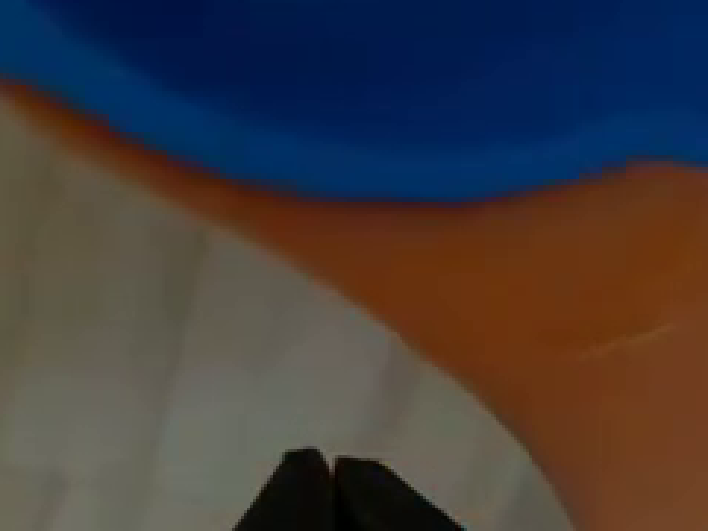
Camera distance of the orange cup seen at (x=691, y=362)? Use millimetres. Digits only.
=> 138
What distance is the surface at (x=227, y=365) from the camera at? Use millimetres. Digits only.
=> 124
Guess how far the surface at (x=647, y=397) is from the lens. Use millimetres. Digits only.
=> 137
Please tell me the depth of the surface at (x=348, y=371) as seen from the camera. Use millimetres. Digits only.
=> 129
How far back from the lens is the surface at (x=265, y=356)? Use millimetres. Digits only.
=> 125
